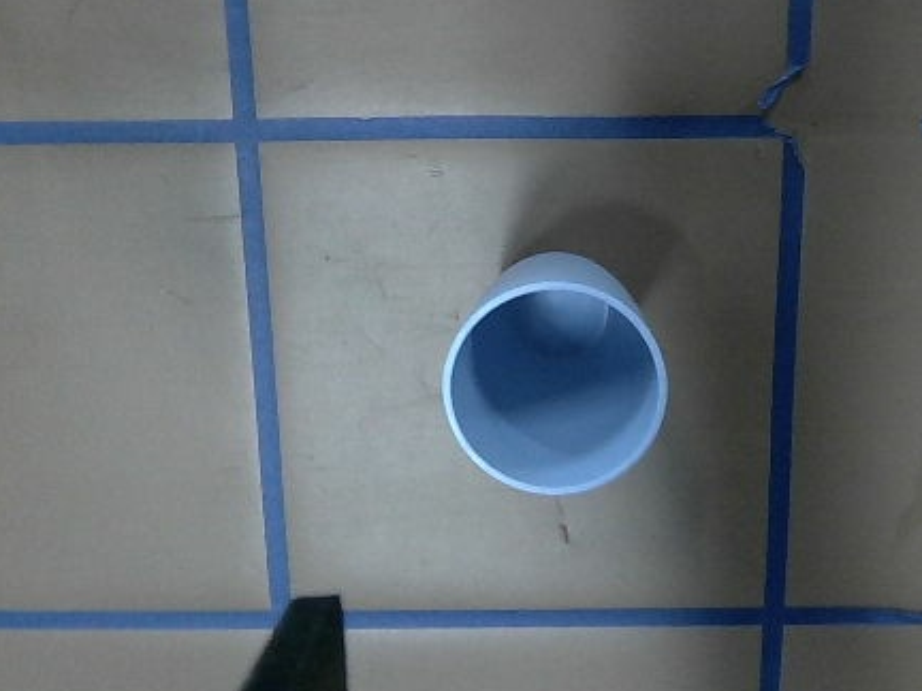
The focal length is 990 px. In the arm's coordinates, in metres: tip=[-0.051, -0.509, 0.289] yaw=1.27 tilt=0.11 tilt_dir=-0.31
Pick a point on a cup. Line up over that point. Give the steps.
Cup: at (553, 378)
Going straight down, the gripper lands at: (611, 300)
Gap right in the image ≈ -0.023 m
Gap up in the image ≈ -0.057 m
Image right, in the arm's axes = (cos(yaw), sin(yaw)) = (cos(1.27), sin(1.27)) = (0.296, 0.955)
Image up, in the arm's axes = (-sin(yaw), cos(yaw)) = (-0.955, 0.296)
Move = gap right × image right + gap up × image up = -0.023 × (0.296, 0.955) + (-0.057) × (-0.955, 0.296) = (0.048, -0.039) m
New position = tip + move = (-0.051, -0.509) + (0.048, -0.039) = (-0.003, -0.548) m
Length of the move = √(0.048² + (-0.039)²) = 0.062 m
Already lined up (within 0.02 m)? 0.062 ≥ 0.02, so no
